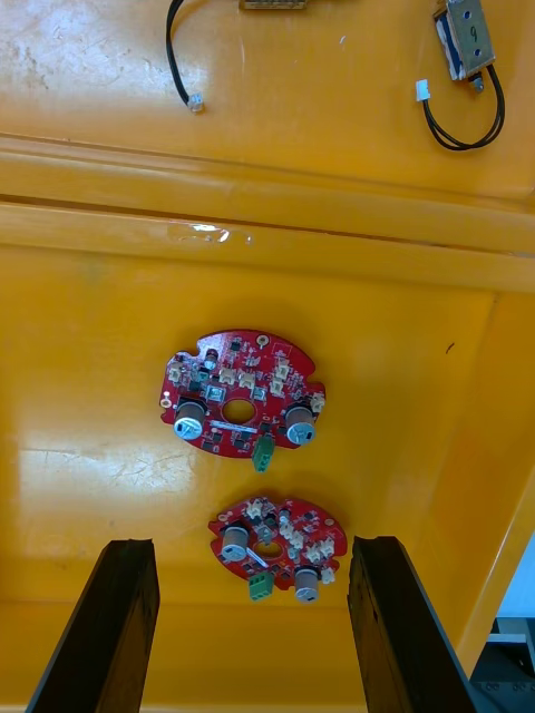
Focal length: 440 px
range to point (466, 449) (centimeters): 26.7
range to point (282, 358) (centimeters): 23.8
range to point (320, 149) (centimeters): 21.2
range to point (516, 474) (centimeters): 22.3
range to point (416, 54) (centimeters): 19.9
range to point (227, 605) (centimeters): 32.7
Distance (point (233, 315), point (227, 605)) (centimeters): 22.9
